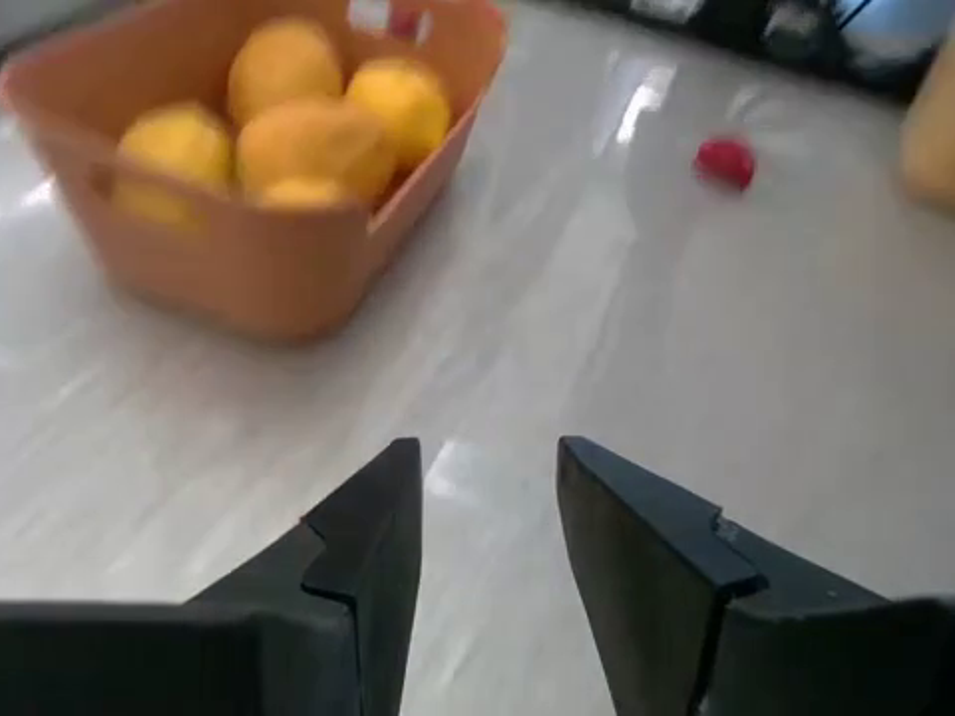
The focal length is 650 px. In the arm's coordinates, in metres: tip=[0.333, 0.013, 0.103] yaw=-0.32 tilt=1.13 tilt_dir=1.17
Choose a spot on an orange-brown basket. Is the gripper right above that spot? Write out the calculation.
Orange-brown basket: at (253, 227)
Where the gripper would land: (401, 691)
Error right in the image ≈ -0.062 m
Error up in the image ≈ 0.115 m
Image right, in the arm's axes = (cos(yaw), sin(yaw)) = (cos(-0.32), sin(-0.32)) = (0.949, -0.315)
Image up, in the arm's axes = (-sin(yaw), cos(yaw)) = (0.315, 0.949)
Move = error right × image right + error up × image up = -0.062 × (0.949, -0.315) + 0.115 × (0.315, 0.949) = (-0.023, 0.129) m
Target = tip + move = (0.333, 0.013) + (-0.023, 0.129) = (0.310, 0.142) m
Distance to move = √((-0.023)² + 0.129²) = 0.131 m
Lined up (within 0.02 m)? 0.131 ≥ 0.02, so no
